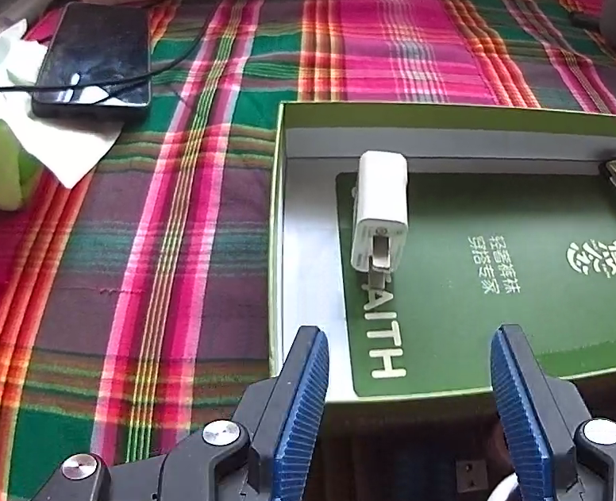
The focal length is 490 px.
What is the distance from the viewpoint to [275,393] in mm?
95

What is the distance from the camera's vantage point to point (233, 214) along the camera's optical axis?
229mm

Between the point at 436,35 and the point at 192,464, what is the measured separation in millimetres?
360

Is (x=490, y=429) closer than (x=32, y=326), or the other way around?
(x=490, y=429)

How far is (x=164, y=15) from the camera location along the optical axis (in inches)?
14.52

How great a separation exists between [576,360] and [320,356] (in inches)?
4.87

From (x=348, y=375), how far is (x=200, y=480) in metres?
0.109

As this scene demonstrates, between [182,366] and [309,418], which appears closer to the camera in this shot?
[309,418]

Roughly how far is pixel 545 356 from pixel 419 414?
0.069 m

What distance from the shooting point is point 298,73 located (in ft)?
0.987

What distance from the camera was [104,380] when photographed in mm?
177

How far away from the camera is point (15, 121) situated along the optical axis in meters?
0.204

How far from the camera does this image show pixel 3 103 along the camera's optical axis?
0.208 metres

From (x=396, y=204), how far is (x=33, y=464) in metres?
0.177

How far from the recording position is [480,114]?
227 millimetres

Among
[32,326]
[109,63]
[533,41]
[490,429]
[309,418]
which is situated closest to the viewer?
[309,418]

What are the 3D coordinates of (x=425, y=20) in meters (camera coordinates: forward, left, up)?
(0.363, -0.091, 0.190)

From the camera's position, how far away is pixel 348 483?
6.04 inches

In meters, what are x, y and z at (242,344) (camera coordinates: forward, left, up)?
(0.187, 0.026, -0.036)

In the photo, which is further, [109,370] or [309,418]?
[109,370]

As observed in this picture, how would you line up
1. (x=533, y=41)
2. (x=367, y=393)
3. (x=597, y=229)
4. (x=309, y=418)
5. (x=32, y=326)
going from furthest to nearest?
1. (x=533, y=41)
2. (x=597, y=229)
3. (x=32, y=326)
4. (x=367, y=393)
5. (x=309, y=418)

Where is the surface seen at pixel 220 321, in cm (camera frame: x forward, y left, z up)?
(19.4, 3.6, -2.8)

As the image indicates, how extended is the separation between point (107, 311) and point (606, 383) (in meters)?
0.195
